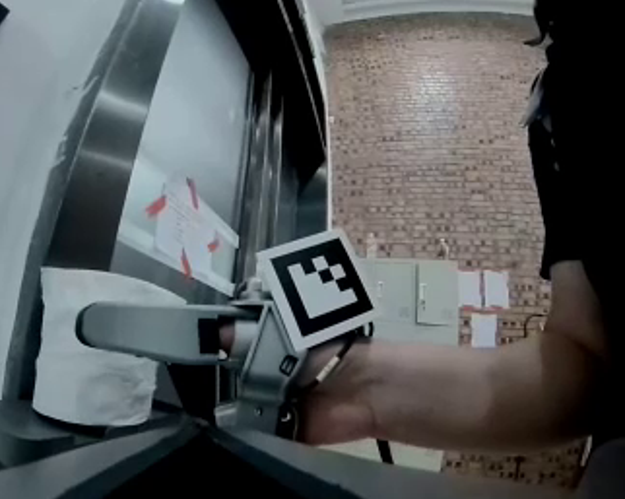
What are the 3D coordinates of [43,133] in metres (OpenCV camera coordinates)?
(-0.243, -0.126, 0.196)

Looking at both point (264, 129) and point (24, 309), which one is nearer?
point (24, 309)

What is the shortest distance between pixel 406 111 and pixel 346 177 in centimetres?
117.1

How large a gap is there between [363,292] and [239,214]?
109.2 centimetres

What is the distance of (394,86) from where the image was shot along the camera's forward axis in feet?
12.05

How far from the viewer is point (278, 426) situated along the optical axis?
159mm

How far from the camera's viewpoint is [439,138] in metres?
3.32

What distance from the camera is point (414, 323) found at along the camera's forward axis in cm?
245.7

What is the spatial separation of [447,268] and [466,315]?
425mm

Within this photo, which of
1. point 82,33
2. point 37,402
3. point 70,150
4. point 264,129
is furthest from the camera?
point 264,129

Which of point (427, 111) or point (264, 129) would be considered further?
point (427, 111)

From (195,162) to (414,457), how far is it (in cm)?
242.1

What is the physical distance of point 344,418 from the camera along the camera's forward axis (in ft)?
0.57

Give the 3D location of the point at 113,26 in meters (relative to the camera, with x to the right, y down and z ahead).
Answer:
(-0.218, -0.296, 0.269)

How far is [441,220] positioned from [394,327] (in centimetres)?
118.7

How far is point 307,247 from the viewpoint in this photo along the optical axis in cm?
19.0

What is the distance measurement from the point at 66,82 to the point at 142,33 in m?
0.13

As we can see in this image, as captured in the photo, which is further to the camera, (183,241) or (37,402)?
(183,241)

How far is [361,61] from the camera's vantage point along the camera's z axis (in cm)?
391.5

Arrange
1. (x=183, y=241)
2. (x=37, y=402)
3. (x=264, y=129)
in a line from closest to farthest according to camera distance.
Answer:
(x=37, y=402), (x=183, y=241), (x=264, y=129)

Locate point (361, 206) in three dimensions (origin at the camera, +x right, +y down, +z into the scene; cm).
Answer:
(50.1, -42.8, 311.3)

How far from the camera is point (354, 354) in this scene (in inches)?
7.03

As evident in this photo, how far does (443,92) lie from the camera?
140.09 inches
